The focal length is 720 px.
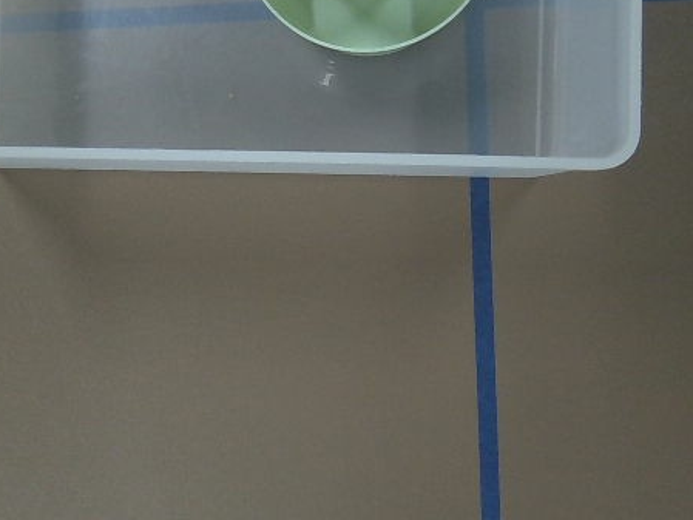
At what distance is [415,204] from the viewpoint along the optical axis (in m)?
0.378

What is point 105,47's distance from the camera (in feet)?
1.267

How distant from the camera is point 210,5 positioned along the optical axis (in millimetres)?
384

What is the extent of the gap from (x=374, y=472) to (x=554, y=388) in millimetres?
105

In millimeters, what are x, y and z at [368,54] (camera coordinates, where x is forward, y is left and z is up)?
(379, -11, 107)

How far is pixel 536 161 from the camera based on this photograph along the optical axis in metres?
0.282

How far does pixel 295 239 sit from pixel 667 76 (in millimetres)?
211

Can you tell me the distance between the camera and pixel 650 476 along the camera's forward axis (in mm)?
372

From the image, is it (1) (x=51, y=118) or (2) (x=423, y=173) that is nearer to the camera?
(2) (x=423, y=173)

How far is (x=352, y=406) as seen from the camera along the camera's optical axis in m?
0.379

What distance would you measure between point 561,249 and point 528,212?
2.6cm

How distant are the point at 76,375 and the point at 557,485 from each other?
26.2cm

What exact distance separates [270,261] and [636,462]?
0.219 m

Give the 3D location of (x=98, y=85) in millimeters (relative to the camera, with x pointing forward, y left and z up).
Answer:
(386, 132, 93)

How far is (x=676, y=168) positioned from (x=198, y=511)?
1.016ft

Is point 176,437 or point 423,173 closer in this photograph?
point 423,173

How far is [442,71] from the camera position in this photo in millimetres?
378

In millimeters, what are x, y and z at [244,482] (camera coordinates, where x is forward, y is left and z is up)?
(381, 54, -119)

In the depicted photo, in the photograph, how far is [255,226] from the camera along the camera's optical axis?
1.253ft

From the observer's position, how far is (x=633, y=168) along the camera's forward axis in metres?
0.373
